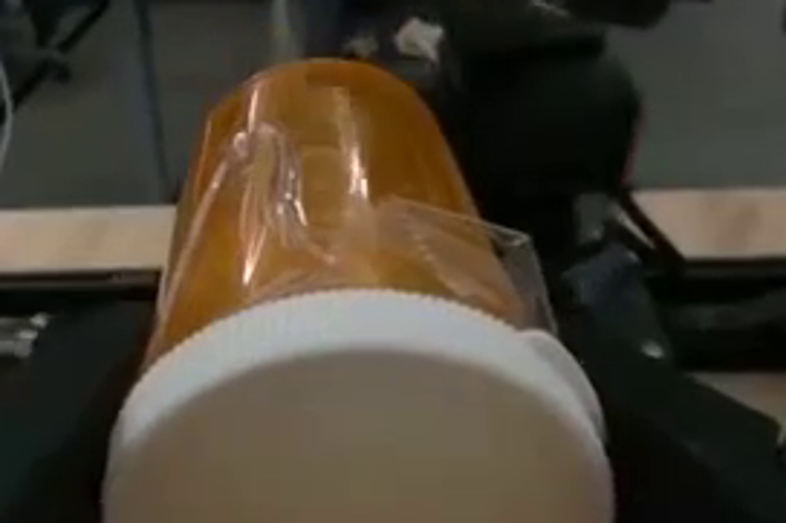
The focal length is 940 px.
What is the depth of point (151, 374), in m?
0.08
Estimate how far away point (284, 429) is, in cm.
7.4
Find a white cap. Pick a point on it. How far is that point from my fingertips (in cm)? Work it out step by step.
Where the fingertips would meet: pixel (350, 362), depth: about 11.0 cm
White cap: pixel (362, 504), depth: about 7.6 cm
Forward = object depth - fingertip depth = 7.6 - 11.0 = -3.4 cm
Right of the fingertips: about -0.2 cm
Down from the fingertips: about 0.6 cm
Distance = sqrt(forward^2 + right^2 + down^2) = sqrt((-3.4)^2 + (-0.2)^2 + 0.6^2) = 3.5 cm
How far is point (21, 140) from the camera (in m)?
2.92
